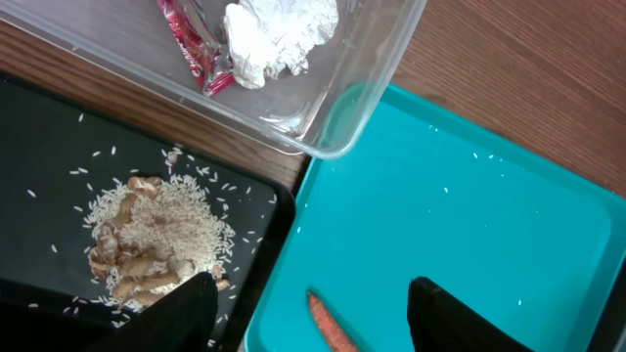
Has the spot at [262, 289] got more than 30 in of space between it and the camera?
no
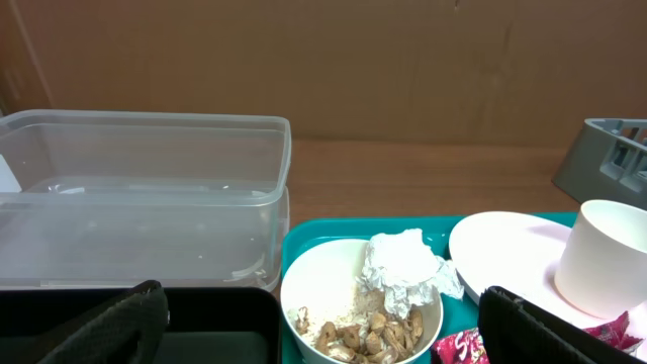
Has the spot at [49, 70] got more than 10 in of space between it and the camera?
yes
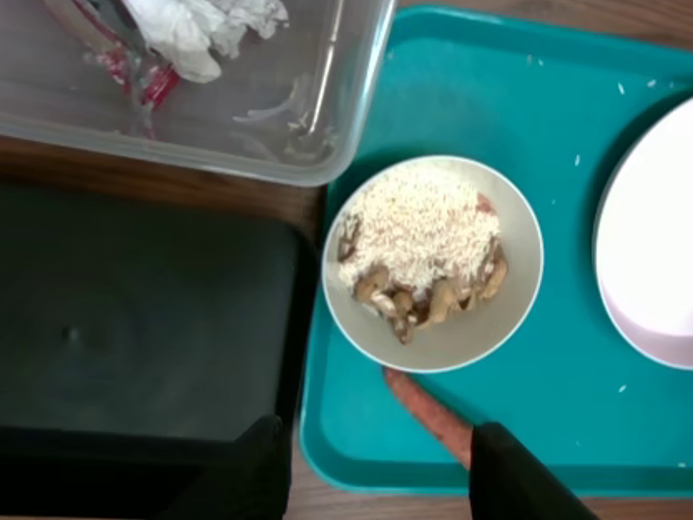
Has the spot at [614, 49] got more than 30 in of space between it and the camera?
no
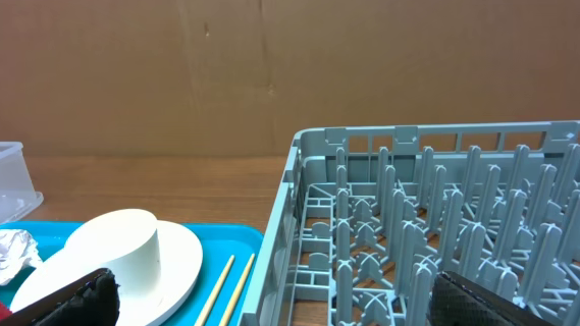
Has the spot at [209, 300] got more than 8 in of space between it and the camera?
yes
